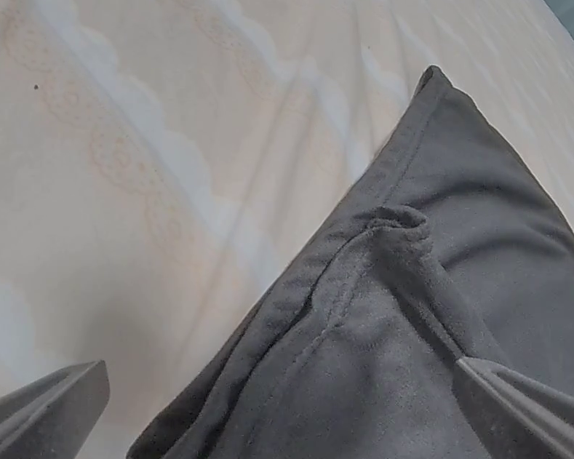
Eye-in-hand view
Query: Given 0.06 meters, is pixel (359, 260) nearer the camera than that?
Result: No
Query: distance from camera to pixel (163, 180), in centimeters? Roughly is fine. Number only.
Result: 12
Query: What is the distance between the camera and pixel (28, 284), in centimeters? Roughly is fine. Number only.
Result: 9
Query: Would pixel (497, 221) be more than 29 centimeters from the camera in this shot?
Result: No
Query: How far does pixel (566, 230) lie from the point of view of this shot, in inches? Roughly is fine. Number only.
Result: 11
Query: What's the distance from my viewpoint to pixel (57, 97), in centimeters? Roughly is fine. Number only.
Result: 11
